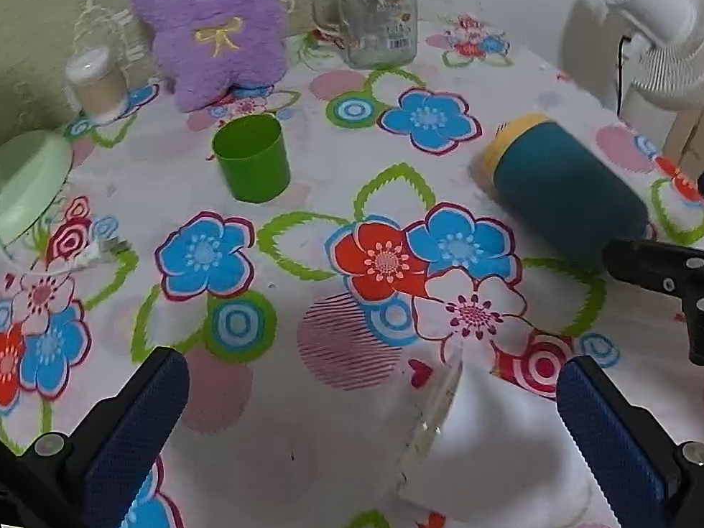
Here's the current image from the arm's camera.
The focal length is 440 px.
> Is the purple plush toy lost if only the left half of the frame is kept?
No
> Is the claim 'the purple plush toy is not on the right side of the photo' correct?
Yes
